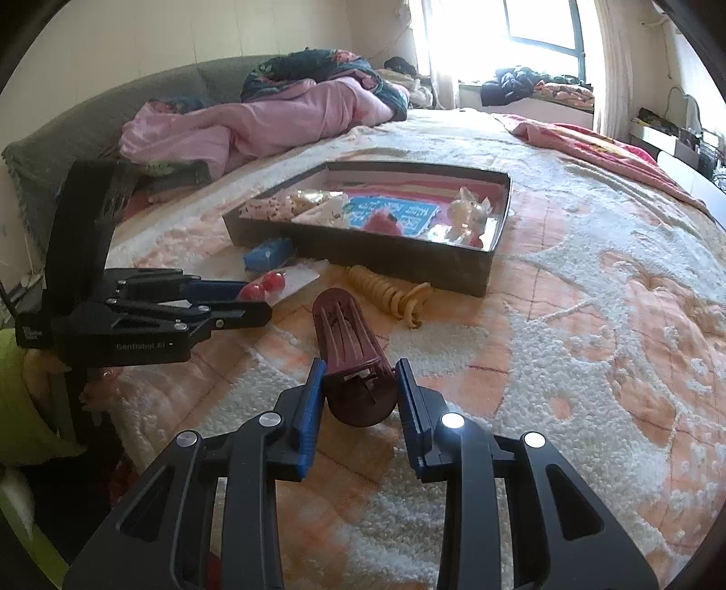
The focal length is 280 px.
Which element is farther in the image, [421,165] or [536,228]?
[421,165]

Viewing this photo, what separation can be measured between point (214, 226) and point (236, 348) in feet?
0.914

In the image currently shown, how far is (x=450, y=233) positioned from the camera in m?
0.239

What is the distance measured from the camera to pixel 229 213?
312 mm

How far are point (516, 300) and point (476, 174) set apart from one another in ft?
0.758

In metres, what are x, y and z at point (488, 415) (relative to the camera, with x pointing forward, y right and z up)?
(0.118, 0.063, -0.057)

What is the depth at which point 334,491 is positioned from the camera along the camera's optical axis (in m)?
0.108

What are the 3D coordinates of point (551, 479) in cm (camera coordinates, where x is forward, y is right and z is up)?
(4.8, 5.0, -4.7)

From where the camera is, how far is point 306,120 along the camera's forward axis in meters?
0.741

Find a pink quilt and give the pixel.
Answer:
(253, 123)

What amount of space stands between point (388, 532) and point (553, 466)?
0.266 ft

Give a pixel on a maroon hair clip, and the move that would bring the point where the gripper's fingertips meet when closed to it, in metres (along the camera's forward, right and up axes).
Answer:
(351,350), offset (0.002, -0.005, 0.012)

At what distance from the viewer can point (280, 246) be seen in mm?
243

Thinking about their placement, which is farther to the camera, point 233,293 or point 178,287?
point 233,293

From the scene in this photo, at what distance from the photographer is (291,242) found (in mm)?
257

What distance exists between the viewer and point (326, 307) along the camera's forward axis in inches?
6.81

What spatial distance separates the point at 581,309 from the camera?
0.541 feet

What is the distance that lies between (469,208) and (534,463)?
0.715ft

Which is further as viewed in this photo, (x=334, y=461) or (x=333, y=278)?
(x=333, y=278)
